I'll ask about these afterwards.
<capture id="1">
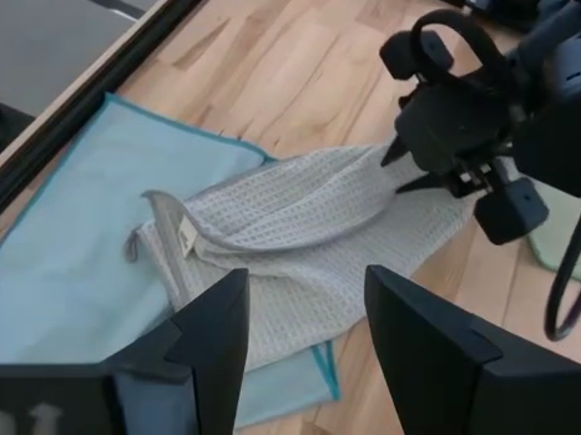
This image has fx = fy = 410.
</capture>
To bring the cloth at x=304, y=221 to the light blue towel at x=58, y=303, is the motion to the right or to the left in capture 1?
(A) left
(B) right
A
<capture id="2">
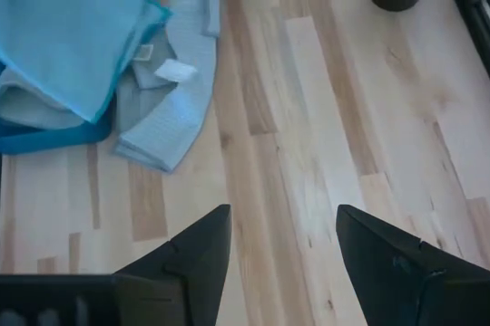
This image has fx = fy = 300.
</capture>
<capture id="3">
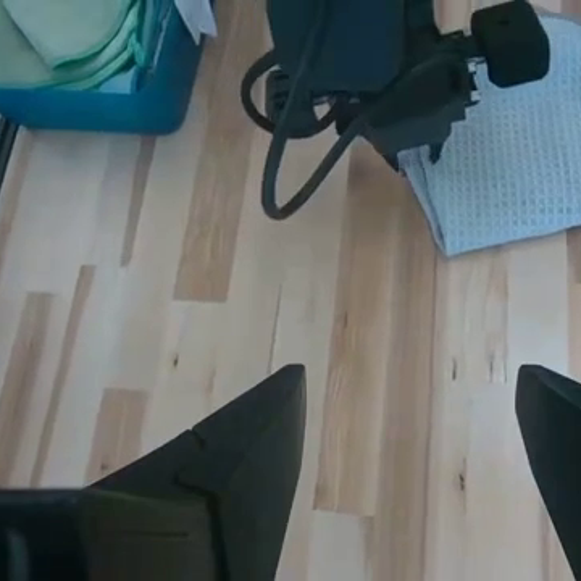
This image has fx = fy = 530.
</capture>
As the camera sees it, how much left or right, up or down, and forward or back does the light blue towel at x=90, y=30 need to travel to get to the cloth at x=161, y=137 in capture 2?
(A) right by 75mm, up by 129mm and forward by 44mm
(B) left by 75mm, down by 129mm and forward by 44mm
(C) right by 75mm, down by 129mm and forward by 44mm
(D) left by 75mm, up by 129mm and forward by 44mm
C
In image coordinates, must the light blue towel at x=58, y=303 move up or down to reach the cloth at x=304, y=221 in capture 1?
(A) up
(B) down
A
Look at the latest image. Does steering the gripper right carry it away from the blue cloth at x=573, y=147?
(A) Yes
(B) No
B
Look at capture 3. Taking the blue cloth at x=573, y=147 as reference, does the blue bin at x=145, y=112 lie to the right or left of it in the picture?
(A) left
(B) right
A
